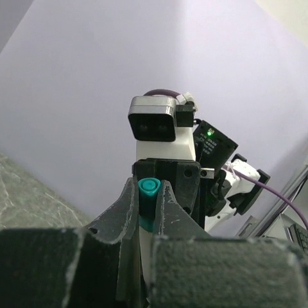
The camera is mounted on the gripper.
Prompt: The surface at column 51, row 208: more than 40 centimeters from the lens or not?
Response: yes

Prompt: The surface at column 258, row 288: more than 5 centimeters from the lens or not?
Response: no

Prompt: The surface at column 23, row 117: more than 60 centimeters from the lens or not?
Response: yes

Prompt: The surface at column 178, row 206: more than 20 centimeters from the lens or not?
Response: no

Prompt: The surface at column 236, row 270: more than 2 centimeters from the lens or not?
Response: yes

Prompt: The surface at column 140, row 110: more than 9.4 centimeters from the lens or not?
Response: yes

